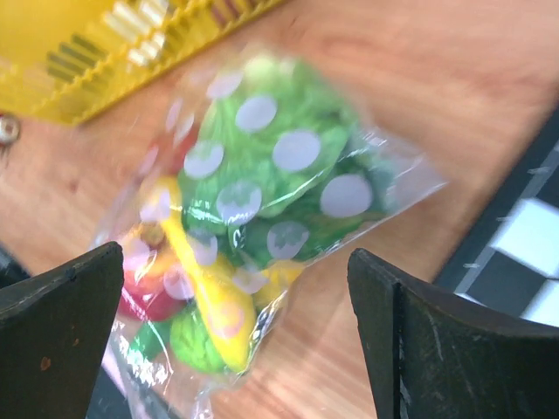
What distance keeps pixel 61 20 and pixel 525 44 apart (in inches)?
14.28

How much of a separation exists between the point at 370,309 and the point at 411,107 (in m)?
0.23

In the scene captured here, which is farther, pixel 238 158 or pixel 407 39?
pixel 407 39

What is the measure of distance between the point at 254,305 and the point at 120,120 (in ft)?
0.93

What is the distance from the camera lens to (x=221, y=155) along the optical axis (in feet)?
0.72

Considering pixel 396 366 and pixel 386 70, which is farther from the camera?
pixel 386 70

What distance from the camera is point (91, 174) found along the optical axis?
0.41 m

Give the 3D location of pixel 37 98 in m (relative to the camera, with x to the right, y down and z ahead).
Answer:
(-0.250, -0.115, 0.365)

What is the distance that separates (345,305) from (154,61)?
0.981 ft

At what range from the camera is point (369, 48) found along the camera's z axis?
12.85 inches

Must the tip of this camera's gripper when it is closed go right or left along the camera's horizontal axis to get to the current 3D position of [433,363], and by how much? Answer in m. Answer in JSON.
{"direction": "right", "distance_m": 0.050}

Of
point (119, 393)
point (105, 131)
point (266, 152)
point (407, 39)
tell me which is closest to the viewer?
point (266, 152)

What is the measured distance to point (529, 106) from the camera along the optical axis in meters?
0.28

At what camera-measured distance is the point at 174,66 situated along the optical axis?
394 mm

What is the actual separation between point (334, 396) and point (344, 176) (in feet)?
0.61

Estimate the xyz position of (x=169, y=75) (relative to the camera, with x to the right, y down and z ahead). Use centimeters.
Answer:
(-11.9, -14.5, 39.5)

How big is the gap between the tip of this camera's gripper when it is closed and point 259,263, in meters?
0.09

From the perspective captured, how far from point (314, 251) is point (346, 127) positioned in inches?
3.08

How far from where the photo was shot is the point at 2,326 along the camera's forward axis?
0.234 ft

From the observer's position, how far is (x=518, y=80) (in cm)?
28.6

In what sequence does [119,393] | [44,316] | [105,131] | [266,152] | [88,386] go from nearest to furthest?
[44,316] → [88,386] → [266,152] → [119,393] → [105,131]

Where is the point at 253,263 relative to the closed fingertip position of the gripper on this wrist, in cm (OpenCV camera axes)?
(0.2, 1.6, 8.3)

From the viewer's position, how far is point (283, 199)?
0.20 m

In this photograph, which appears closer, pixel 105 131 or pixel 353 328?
pixel 353 328

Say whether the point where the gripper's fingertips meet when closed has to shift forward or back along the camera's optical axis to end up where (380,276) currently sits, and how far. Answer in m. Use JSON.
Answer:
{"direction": "back", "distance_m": 0.036}

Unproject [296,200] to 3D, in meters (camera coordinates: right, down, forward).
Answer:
(0.009, -0.005, 0.203)

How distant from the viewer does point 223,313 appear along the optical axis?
0.23 m
